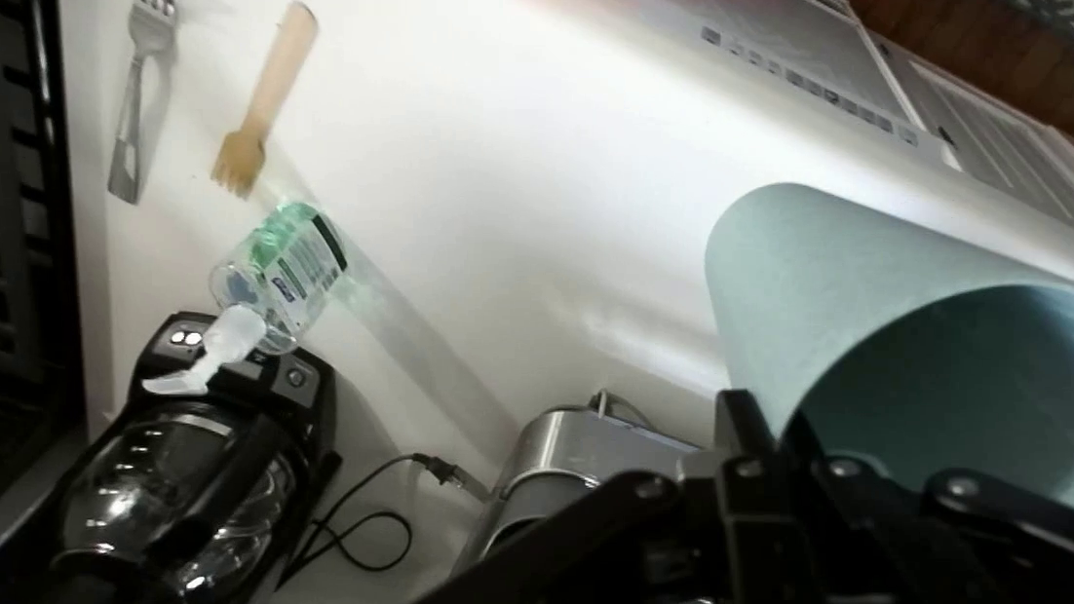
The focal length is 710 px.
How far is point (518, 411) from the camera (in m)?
0.654
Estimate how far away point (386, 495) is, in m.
0.747
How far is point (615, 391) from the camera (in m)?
0.631
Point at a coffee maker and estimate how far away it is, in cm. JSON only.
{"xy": [144, 551], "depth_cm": 48.6}
